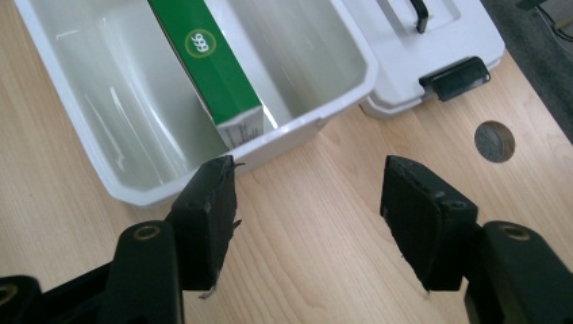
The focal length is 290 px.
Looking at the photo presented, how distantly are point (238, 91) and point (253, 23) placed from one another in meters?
0.20

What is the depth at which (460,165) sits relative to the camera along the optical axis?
1.043 ft

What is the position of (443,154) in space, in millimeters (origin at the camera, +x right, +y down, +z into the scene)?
(172, -8, 318)

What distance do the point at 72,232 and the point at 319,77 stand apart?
0.27m

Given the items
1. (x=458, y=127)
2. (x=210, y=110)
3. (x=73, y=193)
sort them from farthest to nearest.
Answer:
(x=458, y=127)
(x=73, y=193)
(x=210, y=110)

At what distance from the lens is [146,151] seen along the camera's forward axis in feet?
0.93

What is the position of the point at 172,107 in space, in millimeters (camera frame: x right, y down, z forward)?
(-114, -54, 294)

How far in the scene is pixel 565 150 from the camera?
335mm

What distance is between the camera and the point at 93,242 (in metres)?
0.27

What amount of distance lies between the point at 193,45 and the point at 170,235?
12.2cm

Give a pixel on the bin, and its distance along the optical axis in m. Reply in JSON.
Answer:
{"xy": [134, 116], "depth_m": 0.288}

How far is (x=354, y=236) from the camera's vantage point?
0.958ft

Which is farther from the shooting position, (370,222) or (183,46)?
(370,222)

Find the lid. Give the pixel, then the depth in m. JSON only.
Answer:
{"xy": [433, 41], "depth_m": 0.310}

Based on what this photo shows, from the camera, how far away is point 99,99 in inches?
11.25

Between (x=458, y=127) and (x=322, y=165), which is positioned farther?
(x=458, y=127)

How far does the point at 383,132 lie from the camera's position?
315 millimetres

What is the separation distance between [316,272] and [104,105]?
0.26 metres

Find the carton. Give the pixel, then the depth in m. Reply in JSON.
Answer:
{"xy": [203, 62], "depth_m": 0.154}

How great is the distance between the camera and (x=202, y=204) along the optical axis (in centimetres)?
7.0
